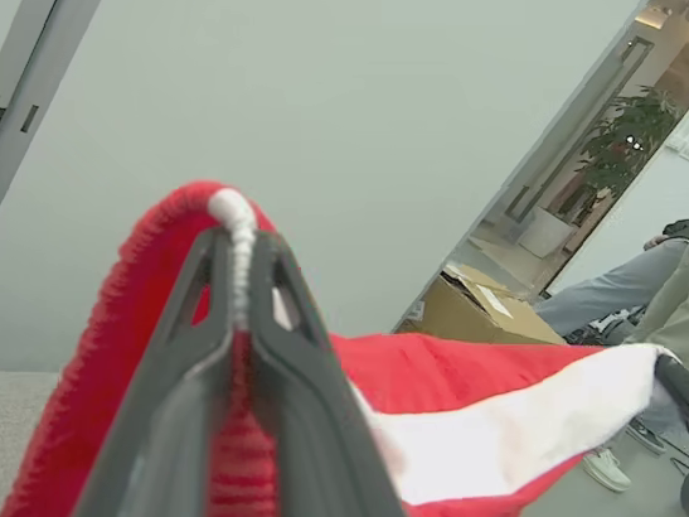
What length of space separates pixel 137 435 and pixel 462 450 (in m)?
0.174

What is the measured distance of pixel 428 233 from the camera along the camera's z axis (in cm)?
120.1

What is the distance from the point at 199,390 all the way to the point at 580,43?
1192mm

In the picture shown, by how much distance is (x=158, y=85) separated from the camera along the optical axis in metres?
0.667

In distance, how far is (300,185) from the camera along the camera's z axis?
909mm

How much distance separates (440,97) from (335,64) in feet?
0.738

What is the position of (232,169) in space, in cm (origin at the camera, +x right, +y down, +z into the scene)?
(-15.0, -12.0, 80.6)

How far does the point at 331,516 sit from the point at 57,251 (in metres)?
0.739

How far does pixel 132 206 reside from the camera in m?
0.743

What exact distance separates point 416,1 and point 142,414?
0.855 metres

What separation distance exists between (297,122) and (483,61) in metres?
0.336

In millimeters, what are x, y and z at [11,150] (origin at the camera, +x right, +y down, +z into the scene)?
(-355, -115, 597)

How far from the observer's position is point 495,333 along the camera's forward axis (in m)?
1.305

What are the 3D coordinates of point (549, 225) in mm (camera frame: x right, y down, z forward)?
(1304, -228, 4286)

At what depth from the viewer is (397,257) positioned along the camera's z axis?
1185 millimetres

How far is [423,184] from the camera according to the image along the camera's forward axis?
1.092 m

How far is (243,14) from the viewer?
2.238ft

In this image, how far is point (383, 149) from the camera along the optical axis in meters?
0.971
